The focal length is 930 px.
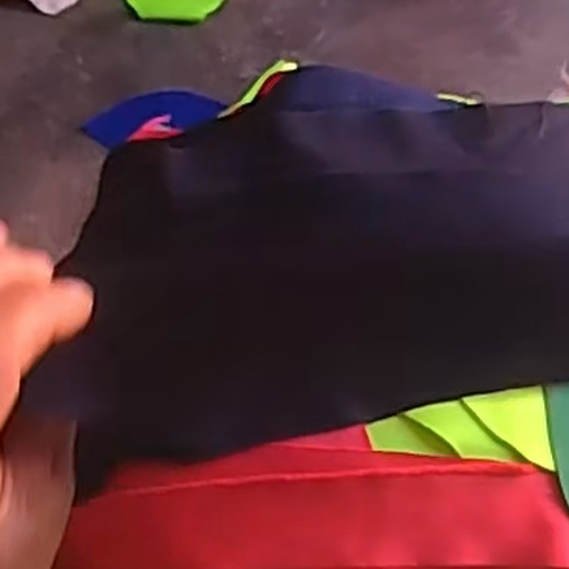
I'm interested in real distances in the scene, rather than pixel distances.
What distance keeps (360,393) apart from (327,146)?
127mm

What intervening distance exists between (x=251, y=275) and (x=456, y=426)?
118mm

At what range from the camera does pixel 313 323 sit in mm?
435

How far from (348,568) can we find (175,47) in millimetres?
823

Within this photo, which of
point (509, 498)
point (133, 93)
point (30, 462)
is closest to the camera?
point (30, 462)

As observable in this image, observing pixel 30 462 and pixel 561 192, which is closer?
pixel 30 462

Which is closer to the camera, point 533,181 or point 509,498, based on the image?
point 509,498

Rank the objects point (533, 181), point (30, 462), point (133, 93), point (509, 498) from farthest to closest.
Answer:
point (133, 93), point (533, 181), point (509, 498), point (30, 462)

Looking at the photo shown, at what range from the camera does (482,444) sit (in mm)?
416

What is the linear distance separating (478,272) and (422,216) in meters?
0.038

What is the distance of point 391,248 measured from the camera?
1.456 ft

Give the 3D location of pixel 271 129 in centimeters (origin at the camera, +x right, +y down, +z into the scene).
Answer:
(-0.7, -7.8, 48.8)

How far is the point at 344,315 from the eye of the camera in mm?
437

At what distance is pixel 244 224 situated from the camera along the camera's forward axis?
1.459ft

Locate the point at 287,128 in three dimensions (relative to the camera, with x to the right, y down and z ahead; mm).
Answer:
(1, -79, 487)

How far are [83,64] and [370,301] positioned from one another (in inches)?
29.53

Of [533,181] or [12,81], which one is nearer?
[533,181]

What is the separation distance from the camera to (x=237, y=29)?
1.118 m

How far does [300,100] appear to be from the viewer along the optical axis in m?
0.509

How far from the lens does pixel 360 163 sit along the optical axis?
46.2cm

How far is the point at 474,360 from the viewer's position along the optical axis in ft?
1.418

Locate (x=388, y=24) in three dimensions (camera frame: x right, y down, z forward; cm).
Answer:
(12.4, -30.6, 114.7)

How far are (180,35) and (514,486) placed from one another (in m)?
0.828
